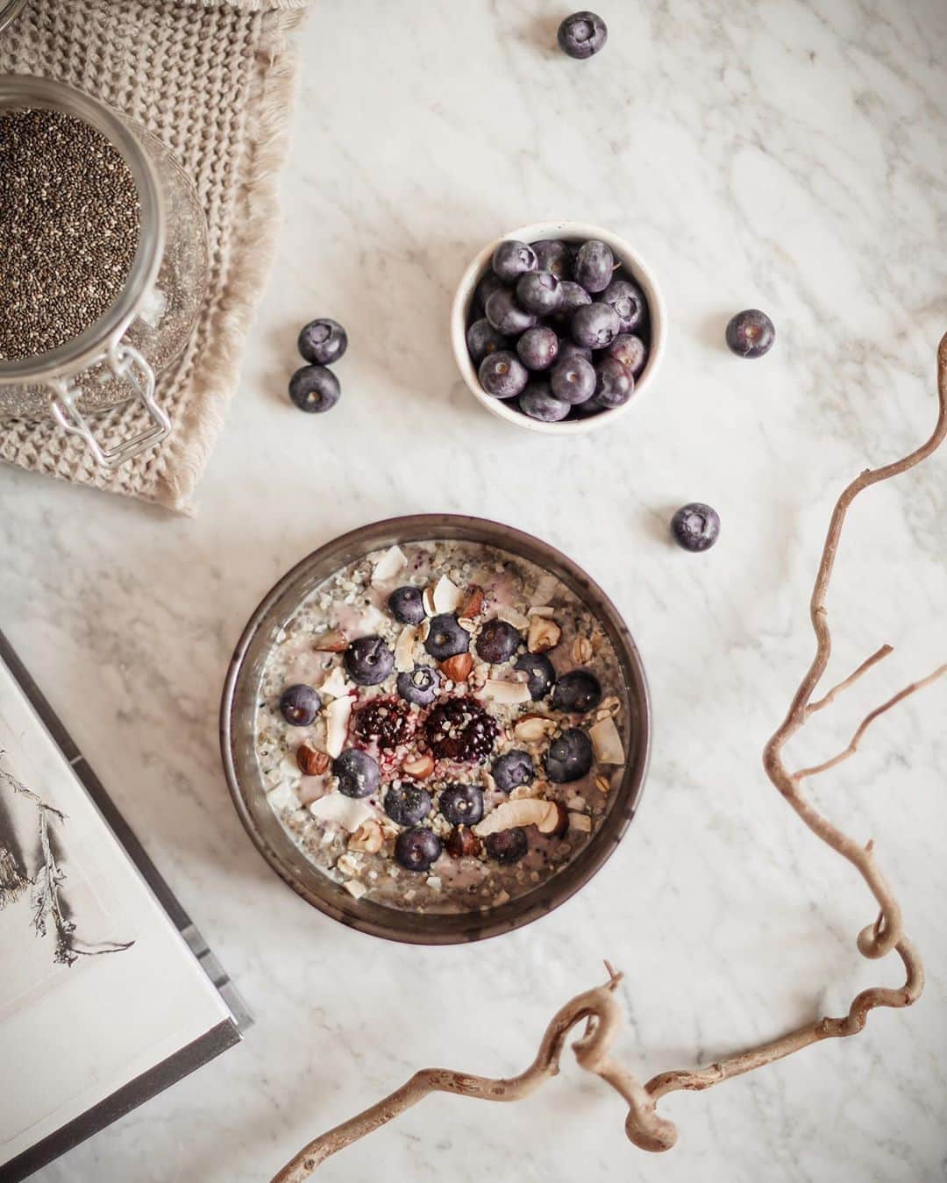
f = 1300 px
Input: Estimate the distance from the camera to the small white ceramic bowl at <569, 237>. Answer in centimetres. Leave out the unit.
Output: 41.6
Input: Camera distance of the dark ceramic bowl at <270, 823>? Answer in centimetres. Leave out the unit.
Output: 41.5
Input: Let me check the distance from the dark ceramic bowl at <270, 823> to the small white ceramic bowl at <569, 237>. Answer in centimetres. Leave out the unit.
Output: 21.0
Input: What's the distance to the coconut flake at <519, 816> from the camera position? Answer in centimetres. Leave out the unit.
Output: 42.4
